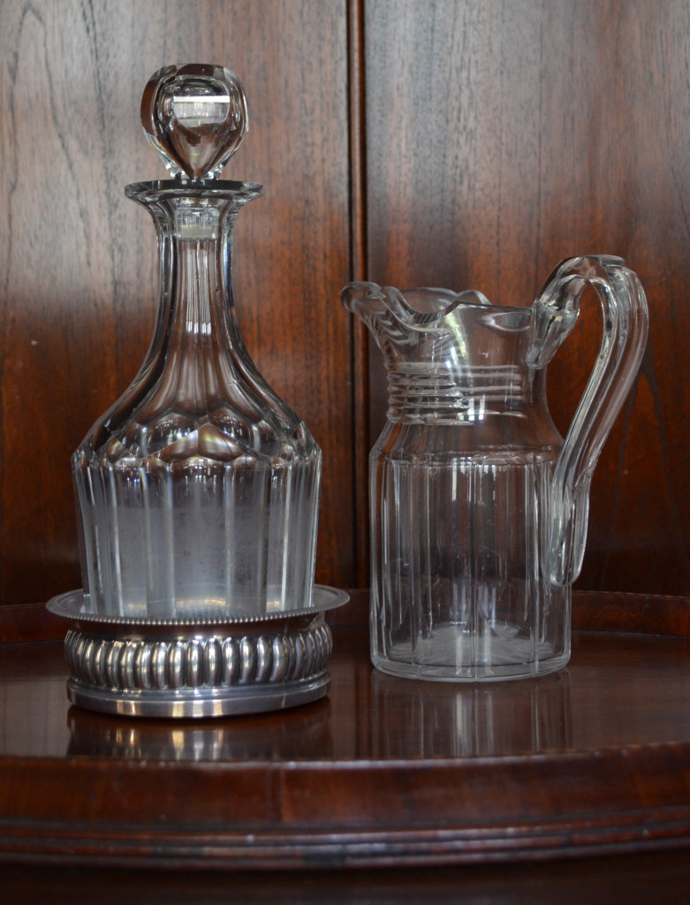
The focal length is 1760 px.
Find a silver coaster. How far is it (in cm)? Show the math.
Pixel: (196, 661)
Opposite edges: (69, 664), (329, 652)
Apparent size = sqrt((329 - 69)^2 + (664 - 652)^2) = 260 px
Real size: about 11.7 cm
Depth = focal length * real size / apparent size = 1760 * 11.7 / 260 = 79.2 cm
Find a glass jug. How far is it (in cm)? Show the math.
Pixel: (487, 469)
Opposite edges: (447, 680), (563, 263)
Apparent size = sqrt((563 - 447)^2 + (680 - 263)^2) = 433 px
Real size: about 21.3 cm
Depth = focal length * real size / apparent size = 1760 * 21.3 / 433 = 86.6 cm
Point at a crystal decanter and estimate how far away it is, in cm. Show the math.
Pixel: (199, 405)
Opposite edges: (194, 65), (199, 612)
Apparent size = sqrt((199 - 194)^2 + (612 - 65)^2) = 547 px
Real size: about 25.9 cm
Depth = focal length * real size / apparent size = 1760 * 25.9 / 547 = 83.3 cm
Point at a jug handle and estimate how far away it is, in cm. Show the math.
Pixel: (595, 393)
Opposite edges: (563, 583), (603, 255)
Apparent size = sqrt((603 - 563)^2 + (583 - 255)^2) = 330 px
Real size: about 16.1 cm
Depth = focal length * real size / apparent size = 1760 * 16.1 / 330 = 85.9 cm
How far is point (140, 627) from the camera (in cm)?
78.8
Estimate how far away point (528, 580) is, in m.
0.871
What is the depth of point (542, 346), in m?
0.869
